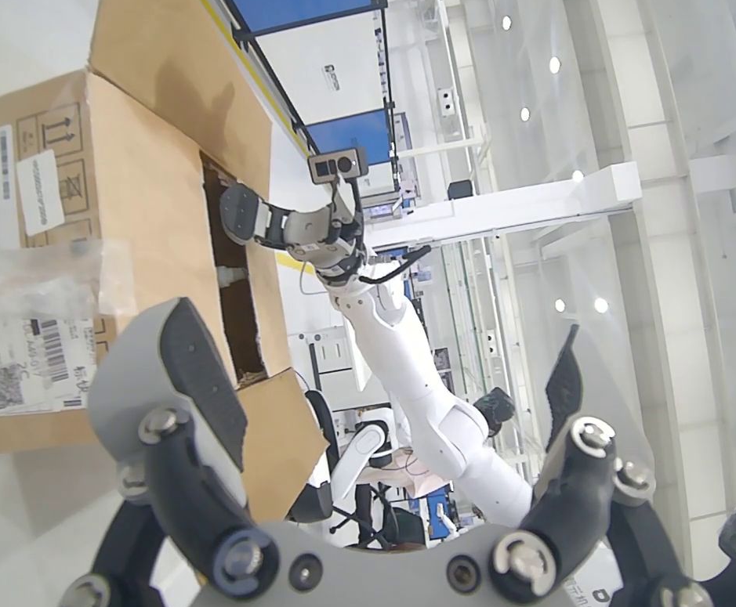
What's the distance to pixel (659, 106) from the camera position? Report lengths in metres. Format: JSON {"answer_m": 4.50}
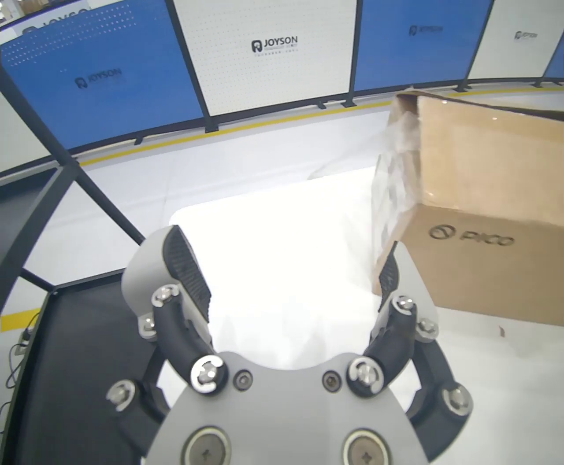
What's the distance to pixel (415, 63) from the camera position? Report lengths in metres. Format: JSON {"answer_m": 2.03}
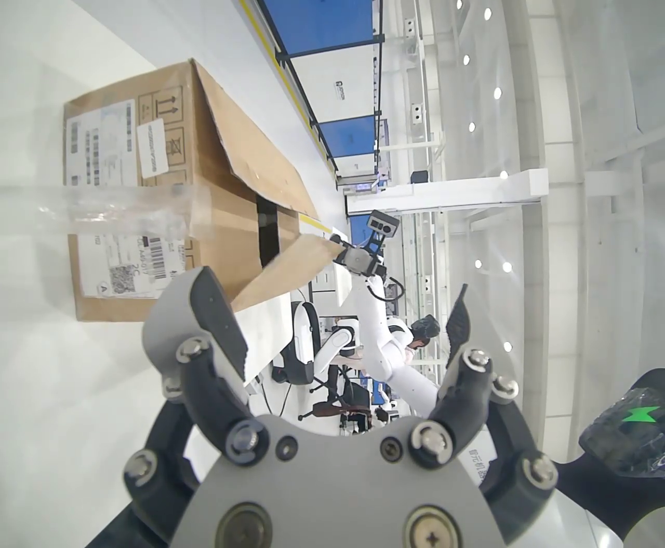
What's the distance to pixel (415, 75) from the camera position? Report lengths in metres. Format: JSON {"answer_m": 5.62}
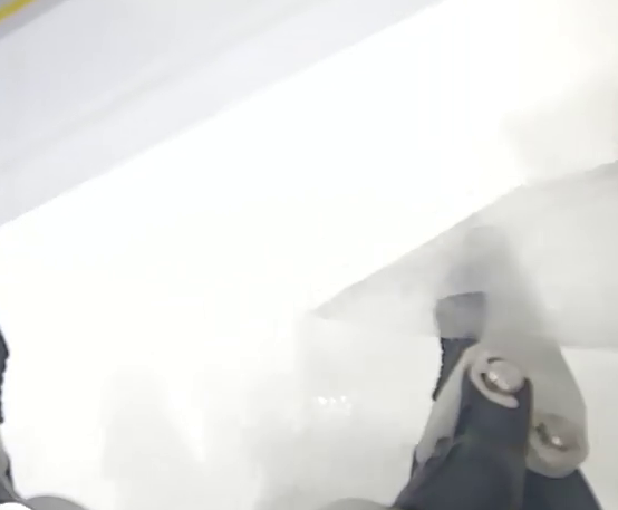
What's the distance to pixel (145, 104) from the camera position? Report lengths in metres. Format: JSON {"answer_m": 1.29}
